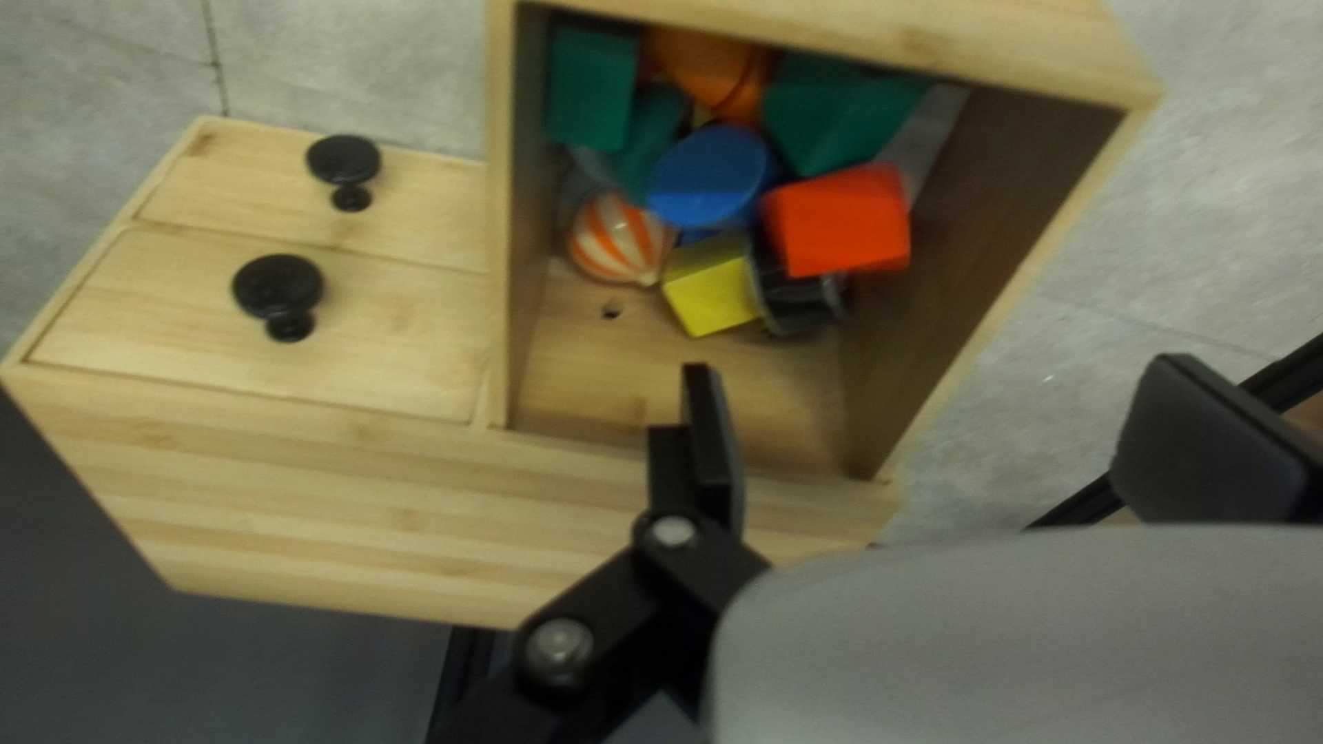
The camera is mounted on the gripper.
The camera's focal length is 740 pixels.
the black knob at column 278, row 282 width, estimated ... 3.0 cm
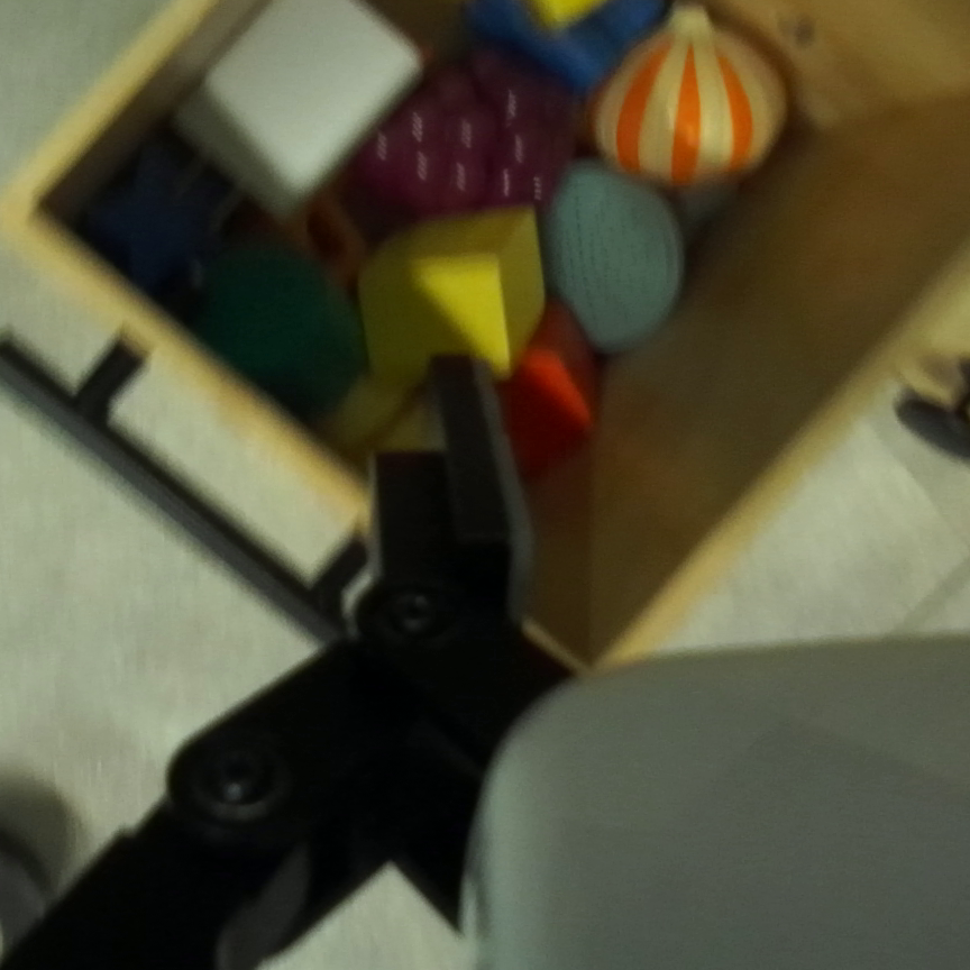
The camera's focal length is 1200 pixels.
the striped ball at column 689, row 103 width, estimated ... 4.5 cm
